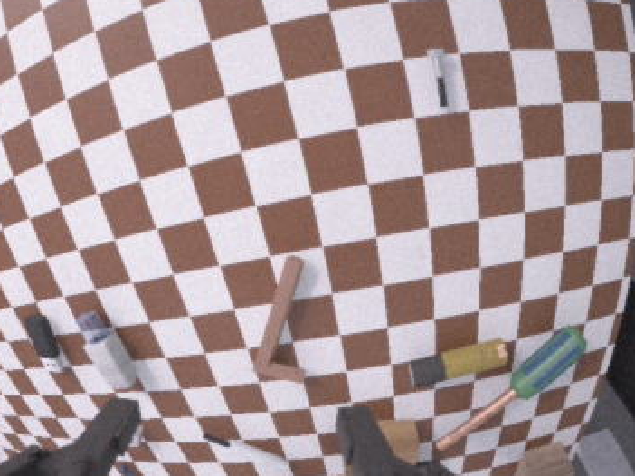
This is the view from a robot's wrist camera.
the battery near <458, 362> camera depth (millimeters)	177
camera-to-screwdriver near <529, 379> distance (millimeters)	179
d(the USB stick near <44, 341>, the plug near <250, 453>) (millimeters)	142
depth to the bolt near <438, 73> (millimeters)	137
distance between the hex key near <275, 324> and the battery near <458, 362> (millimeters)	91
